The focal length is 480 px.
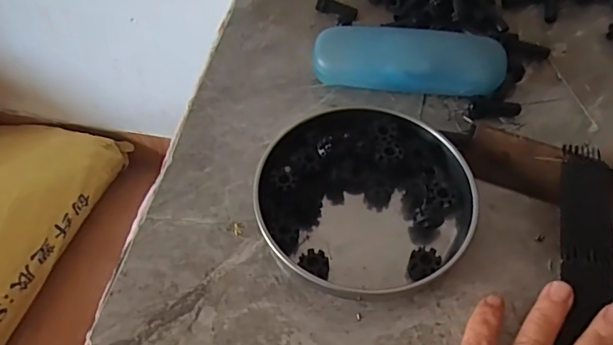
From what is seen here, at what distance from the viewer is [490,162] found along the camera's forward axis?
1.124ft

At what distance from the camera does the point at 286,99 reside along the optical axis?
0.39 meters

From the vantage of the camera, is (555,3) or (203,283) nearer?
(203,283)

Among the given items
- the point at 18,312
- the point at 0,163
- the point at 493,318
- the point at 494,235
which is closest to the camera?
the point at 493,318

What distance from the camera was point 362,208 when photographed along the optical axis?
0.34 m

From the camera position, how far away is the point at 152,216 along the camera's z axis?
0.33m

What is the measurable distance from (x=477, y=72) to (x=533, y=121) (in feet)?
0.20

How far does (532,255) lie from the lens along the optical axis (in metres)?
0.31

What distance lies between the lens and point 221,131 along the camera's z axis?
0.37 m

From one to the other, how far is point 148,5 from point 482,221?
2.942 ft

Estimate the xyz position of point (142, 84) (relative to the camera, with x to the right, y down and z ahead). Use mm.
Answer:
(-365, -195, 1065)

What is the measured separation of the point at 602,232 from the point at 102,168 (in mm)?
1122

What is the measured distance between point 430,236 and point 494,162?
75 mm

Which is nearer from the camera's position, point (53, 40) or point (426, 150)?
point (426, 150)

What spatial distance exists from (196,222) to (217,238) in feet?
0.07

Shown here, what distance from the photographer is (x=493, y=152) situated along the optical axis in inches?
13.40

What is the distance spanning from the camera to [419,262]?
0.29 metres

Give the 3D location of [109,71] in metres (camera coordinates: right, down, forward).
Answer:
(-0.438, -0.225, 1.067)

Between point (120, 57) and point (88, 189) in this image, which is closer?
point (120, 57)

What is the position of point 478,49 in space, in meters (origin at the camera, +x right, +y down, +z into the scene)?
(0.134, -0.096, 0.373)

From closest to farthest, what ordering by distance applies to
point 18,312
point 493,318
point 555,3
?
1. point 493,318
2. point 555,3
3. point 18,312

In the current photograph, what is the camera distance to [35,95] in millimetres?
1270

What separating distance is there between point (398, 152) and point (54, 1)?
0.93 meters
